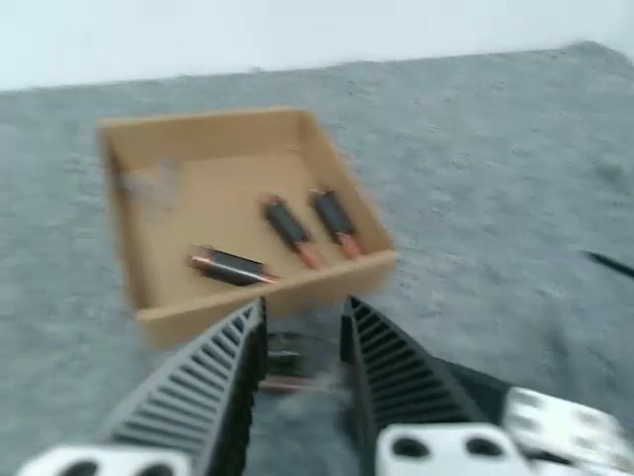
Query: Tell me which of pixel <173, 285> and pixel <37, 84> sits nearer to the lens.
Result: pixel <173, 285>
Query: Tell me which of pixel <488, 284> and pixel <278, 68> sits nearer to the lens.
Result: pixel <488, 284>
Query: Tell me which of pixel <464, 114> and pixel <289, 191> sits nearer to the lens.
Result: pixel <289, 191>
Query: Would pixel <240, 317> be more than 30 cm from the camera in this shot? Yes or no?
Result: no
Query: How much distance lies between pixel <278, 68> and pixel <289, 191>, point to point?
Result: approximately 19.3 cm
